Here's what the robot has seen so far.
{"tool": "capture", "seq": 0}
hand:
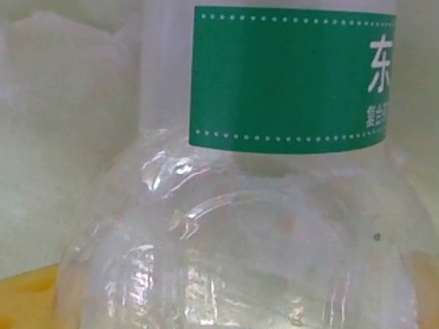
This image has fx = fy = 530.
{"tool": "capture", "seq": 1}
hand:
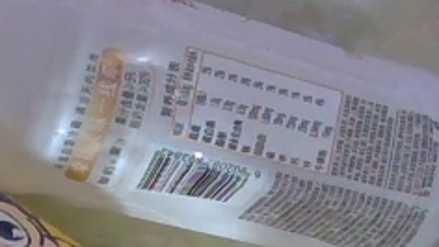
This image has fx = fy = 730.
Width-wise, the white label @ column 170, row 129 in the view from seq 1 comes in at 42 millimeters.
